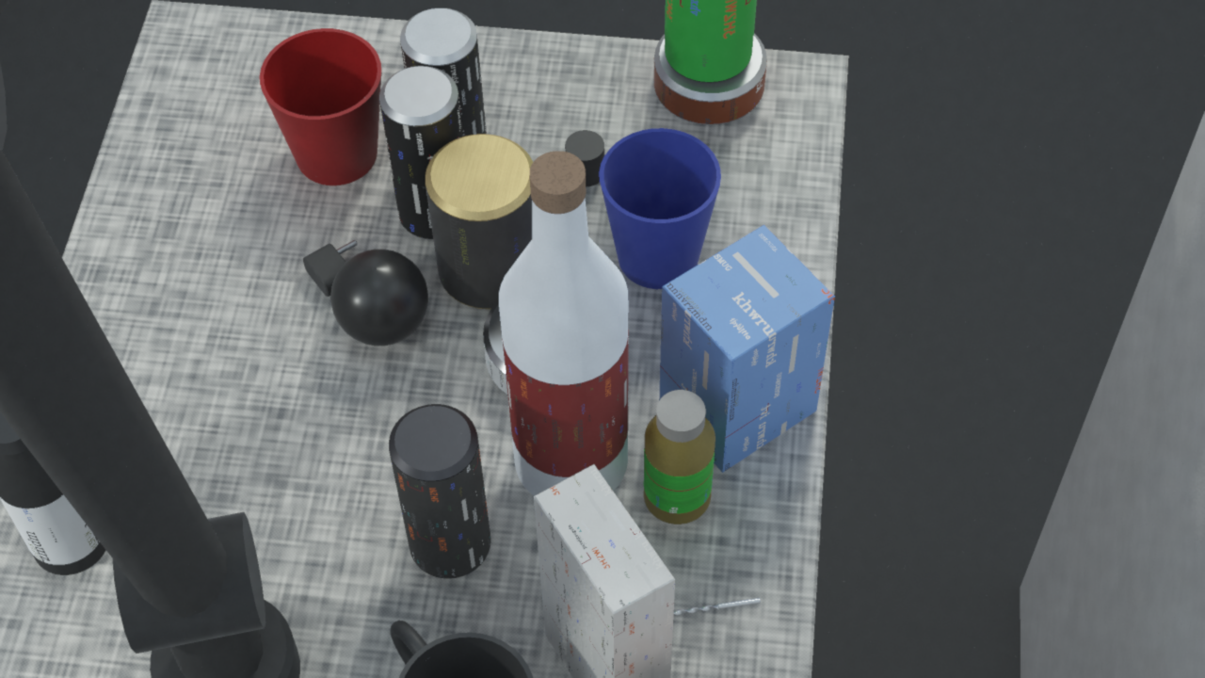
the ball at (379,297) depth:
1.2 metres
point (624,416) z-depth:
1.2 metres
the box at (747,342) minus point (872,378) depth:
-1.2 metres
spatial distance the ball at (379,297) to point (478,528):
0.2 metres
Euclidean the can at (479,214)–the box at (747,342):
0.2 metres
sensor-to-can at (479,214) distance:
1.2 metres
